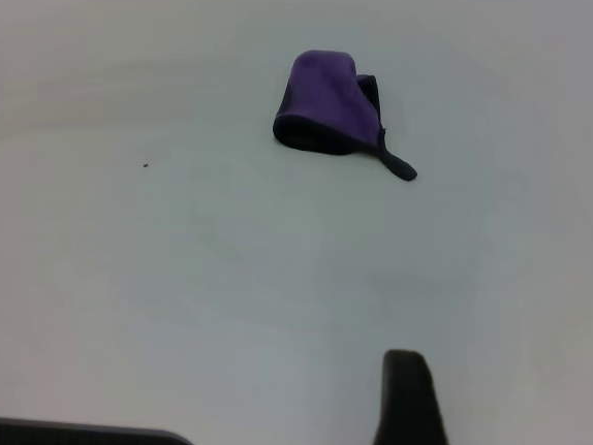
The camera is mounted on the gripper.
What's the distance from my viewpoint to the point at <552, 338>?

20.1 inches.

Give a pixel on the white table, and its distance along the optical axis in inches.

<282, 268>, 21.4 inches

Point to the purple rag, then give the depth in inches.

<328, 114>, 24.2 inches

